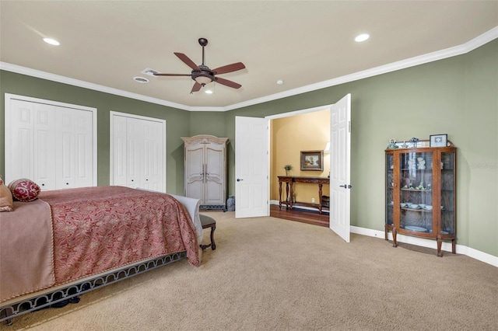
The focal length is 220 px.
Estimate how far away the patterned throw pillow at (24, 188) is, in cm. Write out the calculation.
Edge pixels: (9, 189), (40, 189)
Physical span ~ 27.6 cm
Span in the image = 40 - 9 = 31 px
Depth = focal length * physical span / span in the image = 220 * 27.6 / 31 = 195.9 cm
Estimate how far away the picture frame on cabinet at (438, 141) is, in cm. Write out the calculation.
Edge pixels: (429, 140), (447, 140)
Physical span ~ 25.0 cm
Span in the image = 447 - 429 = 18 px
Depth = focal length * physical span / span in the image = 220 * 25.0 / 18 = 305.6 cm
